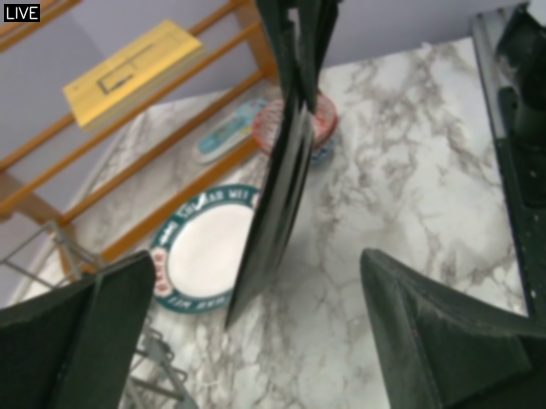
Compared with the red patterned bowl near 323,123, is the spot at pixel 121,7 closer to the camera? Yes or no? No
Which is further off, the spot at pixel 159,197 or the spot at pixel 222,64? The spot at pixel 222,64 is the more distant one.
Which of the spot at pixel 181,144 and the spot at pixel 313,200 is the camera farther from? the spot at pixel 181,144
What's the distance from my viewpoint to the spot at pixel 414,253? 0.383 meters, roughly.
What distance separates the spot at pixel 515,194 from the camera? Roughly 0.386 meters.
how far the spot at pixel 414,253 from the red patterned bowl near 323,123 approx 0.226 meters
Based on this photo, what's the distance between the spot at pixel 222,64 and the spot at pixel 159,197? I get 0.320 meters.
